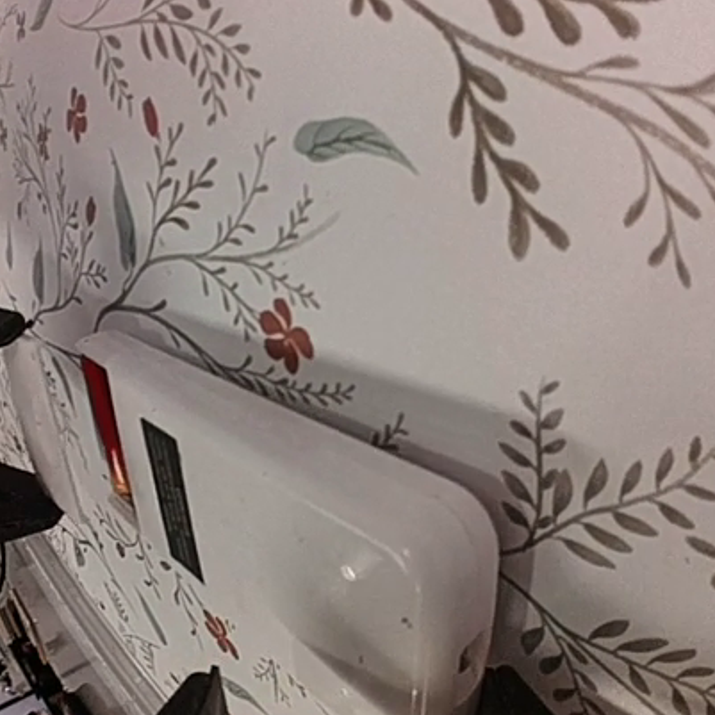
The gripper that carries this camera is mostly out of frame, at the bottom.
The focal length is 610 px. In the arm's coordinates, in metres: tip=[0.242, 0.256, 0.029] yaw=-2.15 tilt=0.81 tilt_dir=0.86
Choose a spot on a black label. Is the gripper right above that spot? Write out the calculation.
Black label: at (163, 446)
Where the gripper would land: (355, 695)
Error right in the picture ~ -0.057 m
Error up in the picture ~ 0.029 m
Picture right, in the arm's axes = (cos(yaw), sin(yaw)) = (cos(-2.15), sin(-2.15)) = (-0.547, -0.837)
Picture up, in the arm's axes = (-sin(yaw), cos(yaw)) = (0.837, -0.547)
Move = error right * picture right + error up * picture up = -0.057 * (-0.547, -0.837) + 0.029 * (0.837, -0.547) = (0.055, 0.032) m
Target = tip + move = (0.242, 0.256) + (0.055, 0.032) = (0.297, 0.288) m
Distance to move = sqrt(0.055**2 + 0.032**2) = 0.064 m
Lined up (within 0.02 m)? 0.064 >= 0.02, so no
